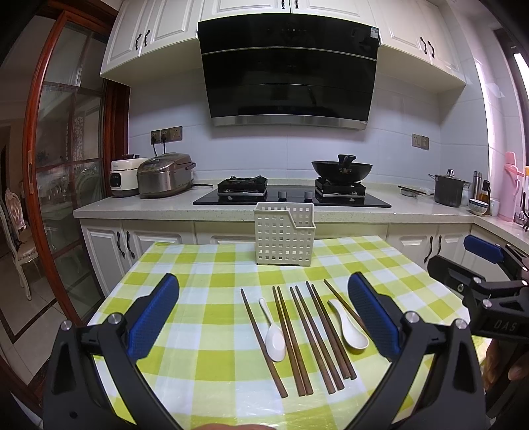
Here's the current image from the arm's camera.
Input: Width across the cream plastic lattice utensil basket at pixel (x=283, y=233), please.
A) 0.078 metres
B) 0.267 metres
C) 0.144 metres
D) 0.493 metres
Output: C) 0.144 metres
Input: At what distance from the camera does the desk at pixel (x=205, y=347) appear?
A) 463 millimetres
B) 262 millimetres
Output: B) 262 millimetres
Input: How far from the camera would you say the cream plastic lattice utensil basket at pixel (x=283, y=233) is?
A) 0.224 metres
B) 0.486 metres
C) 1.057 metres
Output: B) 0.486 metres
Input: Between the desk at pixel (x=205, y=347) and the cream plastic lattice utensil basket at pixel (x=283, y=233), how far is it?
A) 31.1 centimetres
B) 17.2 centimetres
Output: A) 31.1 centimetres
